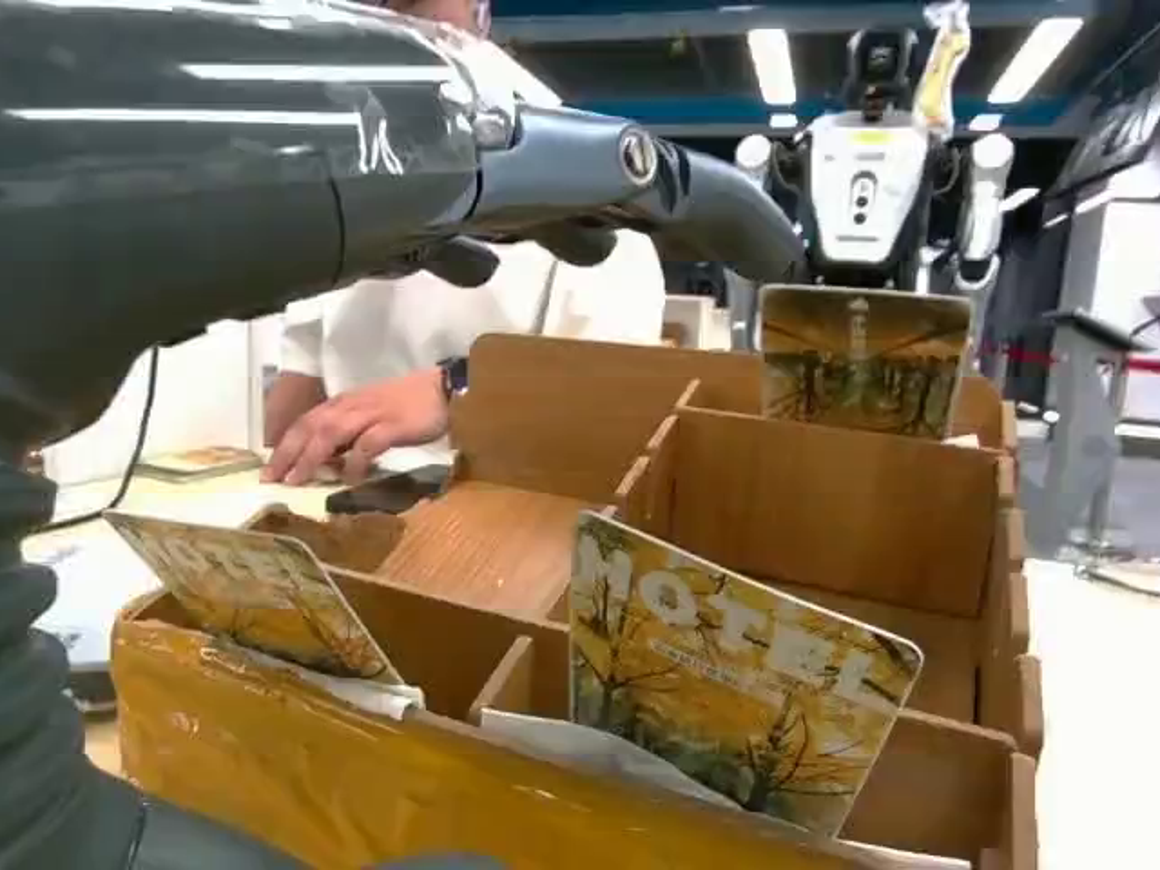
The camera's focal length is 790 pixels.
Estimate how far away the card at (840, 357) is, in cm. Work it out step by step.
True size ≈ 5.3 cm
Edges: (762, 350), (961, 370)
Size in the image = sqrt((961 - 762)^2 + (370 - 350)^2) = 200 px
Depth = focal length * true size / size in the image = 790 * 5.3 / 200 = 20.9 cm
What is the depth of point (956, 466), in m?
0.22
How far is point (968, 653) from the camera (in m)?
0.22
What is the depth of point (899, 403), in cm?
22.5
